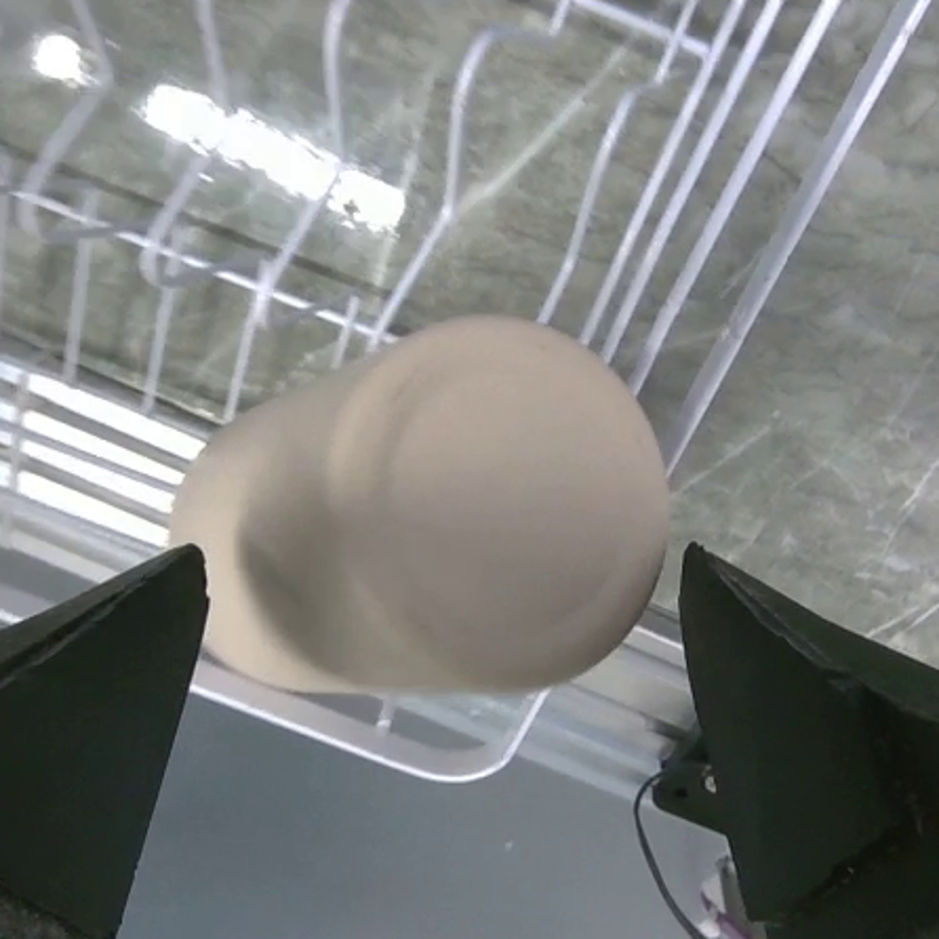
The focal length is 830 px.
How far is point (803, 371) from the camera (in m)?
0.280
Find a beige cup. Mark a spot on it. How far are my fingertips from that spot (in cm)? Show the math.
Where the fingertips would meet: at (436, 571), depth ≈ 14.9 cm
Beige cup: at (438, 516), depth ≈ 12.5 cm
Ahead = object depth - fingertip depth = 12.5 - 14.9 = -2.4 cm
Right of the fingertips ≈ 0.1 cm
Down from the fingertips ≈ -1.1 cm
Distance = √(ahead² + right² + down²) = √((-2.4)² + 0.1² + (-1.1)²) = 2.6 cm
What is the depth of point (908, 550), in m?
0.306
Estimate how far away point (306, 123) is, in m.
0.264
